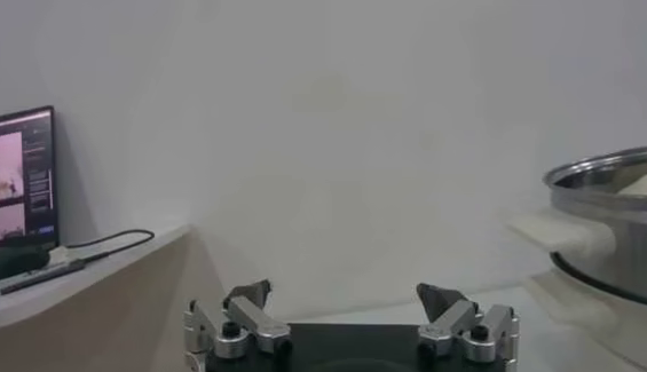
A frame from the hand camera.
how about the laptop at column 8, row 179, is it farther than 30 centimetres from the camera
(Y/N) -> Y
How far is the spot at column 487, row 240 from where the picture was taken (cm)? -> It's about 61.6 centimetres away.
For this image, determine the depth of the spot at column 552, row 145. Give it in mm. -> It's 590 millimetres away.
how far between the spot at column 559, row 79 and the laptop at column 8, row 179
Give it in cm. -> 94.1 centimetres or so.
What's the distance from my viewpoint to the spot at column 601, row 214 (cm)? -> I'd estimate 26.3 centimetres.
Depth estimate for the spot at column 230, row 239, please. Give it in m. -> Its depth is about 0.671 metres.
